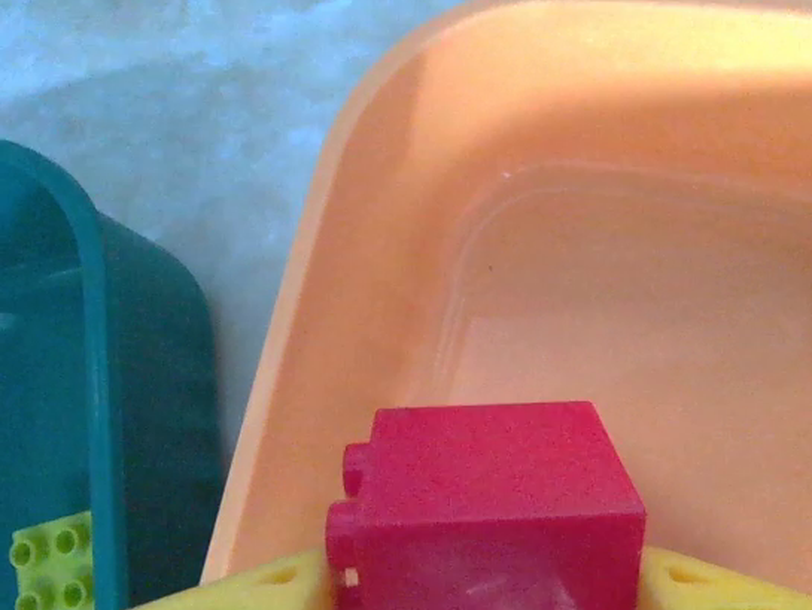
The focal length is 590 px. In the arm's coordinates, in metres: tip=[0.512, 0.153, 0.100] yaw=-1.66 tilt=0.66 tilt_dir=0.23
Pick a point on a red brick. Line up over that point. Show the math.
Red brick: at (492, 536)
Where the gripper would land: (481, 577)
Error right in the image ≈ 0.005 m
Error up in the image ≈ 0.009 m
Image right, in the arm's axes = (cos(yaw), sin(yaw)) = (cos(-1.66), sin(-1.66)) = (-0.089, -0.996)
Image up, in the arm's axes = (-sin(yaw), cos(yaw)) = (0.996, -0.089)
Move = error right × image right + error up × image up = 0.005 × (-0.089, -0.996) + 0.009 × (0.996, -0.089) = (0.009, -0.006) m
New position = tip + move = (0.512, 0.153) + (0.009, -0.006) = (0.521, 0.147) m
Distance to move = √(0.009² + (-0.006)²) = 0.011 m
Lined up already (within 0.02 m)? 0.011 < 0.02, so yes
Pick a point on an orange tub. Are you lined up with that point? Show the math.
Orange tub: at (671, 273)
Where the gripper would land: (481, 577)
Error right in the image ≈ 0.039 m
Error up in the image ≈ 0.072 m
Image right, in the arm's axes = (cos(yaw), sin(yaw)) = (cos(-1.66), sin(-1.66)) = (-0.089, -0.996)
Image up, in the arm's axes = (-sin(yaw), cos(yaw)) = (0.996, -0.089)
Move = error right × image right + error up × image up = 0.039 × (-0.089, -0.996) + 0.072 × (0.996, -0.089) = (0.068, -0.045) m
New position = tip + move = (0.512, 0.153) + (0.068, -0.045) = (0.580, 0.108) m
Distance to move = √(0.068² + (-0.045)²) = 0.082 m
Lined up (within 0.02 m)? 0.082 ≥ 0.02, so no
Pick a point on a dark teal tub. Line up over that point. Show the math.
Dark teal tub: at (60, 440)
Where the gripper would land: (481, 577)
Error right in the image ≈ -0.176 m
Error up in the image ≈ 0.025 m
Image right, in the arm's axes = (cos(yaw), sin(yaw)) = (cos(-1.66), sin(-1.66)) = (-0.089, -0.996)
Image up, in the arm's axes = (-sin(yaw), cos(yaw)) = (0.996, -0.089)
Move = error right × image right + error up × image up = -0.176 × (-0.089, -0.996) + 0.025 × (0.996, -0.089) = (0.041, 0.173) m
New position = tip + move = (0.512, 0.153) + (0.041, 0.173) = (0.553, 0.326) m
Distance to move = √(0.041² + 0.173²) = 0.178 m
Lined up already (within 0.02 m)? 0.178 ≥ 0.02, so no
